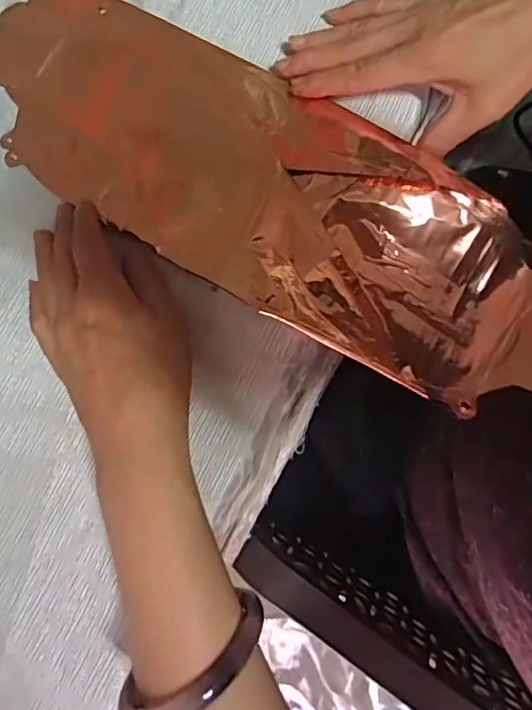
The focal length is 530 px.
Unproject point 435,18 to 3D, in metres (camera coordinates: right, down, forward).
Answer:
(0.097, -0.194, 0.266)

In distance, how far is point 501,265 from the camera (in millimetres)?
319

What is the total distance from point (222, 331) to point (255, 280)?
1.38 inches

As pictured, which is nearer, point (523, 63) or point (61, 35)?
point (523, 63)

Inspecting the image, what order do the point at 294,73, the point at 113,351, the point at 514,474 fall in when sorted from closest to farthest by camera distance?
the point at 113,351
the point at 294,73
the point at 514,474

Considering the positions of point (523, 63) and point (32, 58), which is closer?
point (523, 63)

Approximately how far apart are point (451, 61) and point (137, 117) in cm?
19.4

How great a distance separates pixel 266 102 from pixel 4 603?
321mm

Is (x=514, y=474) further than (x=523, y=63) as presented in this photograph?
Yes

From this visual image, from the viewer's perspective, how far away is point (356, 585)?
467 millimetres

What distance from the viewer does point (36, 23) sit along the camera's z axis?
0.324 meters

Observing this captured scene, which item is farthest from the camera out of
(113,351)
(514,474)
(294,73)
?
(514,474)

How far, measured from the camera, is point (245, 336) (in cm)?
30.4

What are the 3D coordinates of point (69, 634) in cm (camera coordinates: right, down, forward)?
(-10.5, 13.6, 31.6)

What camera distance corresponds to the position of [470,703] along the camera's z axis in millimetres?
422

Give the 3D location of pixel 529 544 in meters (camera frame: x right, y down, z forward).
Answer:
(0.146, 0.095, 0.337)

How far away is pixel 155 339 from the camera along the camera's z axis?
0.271 metres

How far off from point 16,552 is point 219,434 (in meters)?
0.128

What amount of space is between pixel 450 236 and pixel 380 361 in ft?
0.288

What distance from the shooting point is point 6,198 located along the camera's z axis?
1.087ft

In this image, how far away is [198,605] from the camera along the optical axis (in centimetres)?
25.3

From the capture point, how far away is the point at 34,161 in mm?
327

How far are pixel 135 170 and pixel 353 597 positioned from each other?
34.8 centimetres
